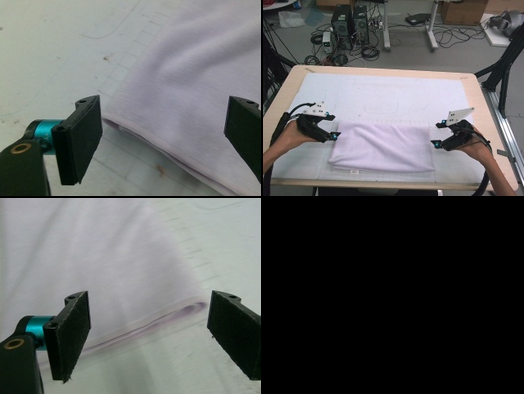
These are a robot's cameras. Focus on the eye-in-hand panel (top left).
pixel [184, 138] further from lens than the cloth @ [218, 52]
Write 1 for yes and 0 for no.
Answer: 0
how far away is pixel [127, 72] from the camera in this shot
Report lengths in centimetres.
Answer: 20.2 centimeters
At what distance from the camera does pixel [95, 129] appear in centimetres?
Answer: 9.4 centimeters
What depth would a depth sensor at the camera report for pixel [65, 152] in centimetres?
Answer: 7.1 centimeters
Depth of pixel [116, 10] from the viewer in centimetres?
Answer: 24.7 centimeters
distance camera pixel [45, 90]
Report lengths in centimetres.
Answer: 20.2 centimeters
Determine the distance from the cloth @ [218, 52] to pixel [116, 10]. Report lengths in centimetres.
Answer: 14.8 centimeters
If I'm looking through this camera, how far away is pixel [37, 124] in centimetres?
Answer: 8.3 centimeters
